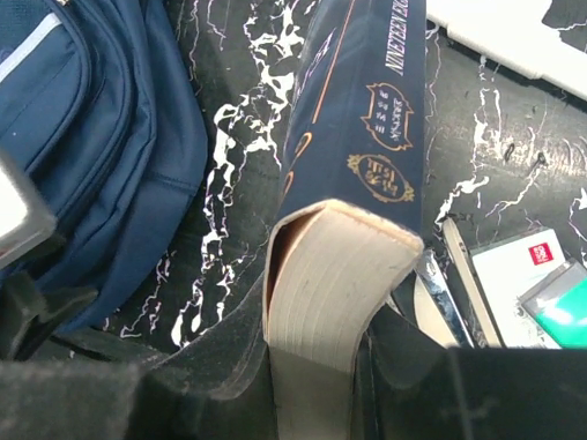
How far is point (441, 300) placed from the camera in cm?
11.0

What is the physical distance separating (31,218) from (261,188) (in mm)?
220

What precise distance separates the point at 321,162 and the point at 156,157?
11.80 inches

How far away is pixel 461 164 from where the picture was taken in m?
0.357

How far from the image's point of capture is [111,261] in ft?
1.247

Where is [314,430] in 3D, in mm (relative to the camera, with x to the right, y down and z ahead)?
(4, 42, 101)

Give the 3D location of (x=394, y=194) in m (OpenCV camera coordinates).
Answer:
(0.017, -0.004, 0.084)

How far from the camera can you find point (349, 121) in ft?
0.305

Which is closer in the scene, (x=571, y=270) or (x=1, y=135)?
(x=571, y=270)

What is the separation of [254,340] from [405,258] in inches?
1.29

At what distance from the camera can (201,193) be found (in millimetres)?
416

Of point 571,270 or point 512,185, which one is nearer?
point 571,270

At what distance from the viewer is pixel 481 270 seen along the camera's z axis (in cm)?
32.6

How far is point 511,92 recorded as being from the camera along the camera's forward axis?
345 millimetres

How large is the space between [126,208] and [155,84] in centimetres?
9.2

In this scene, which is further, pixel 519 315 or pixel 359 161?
pixel 519 315

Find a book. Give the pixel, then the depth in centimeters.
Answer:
(357, 103), 9.7 centimeters

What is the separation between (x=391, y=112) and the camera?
0.320 ft
